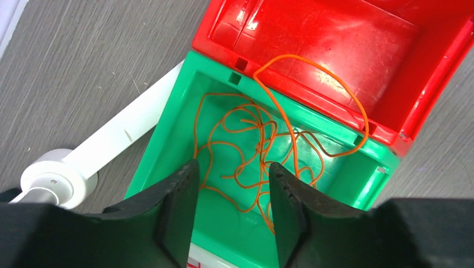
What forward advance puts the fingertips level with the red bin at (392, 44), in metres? 0.116
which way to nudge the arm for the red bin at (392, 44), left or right right
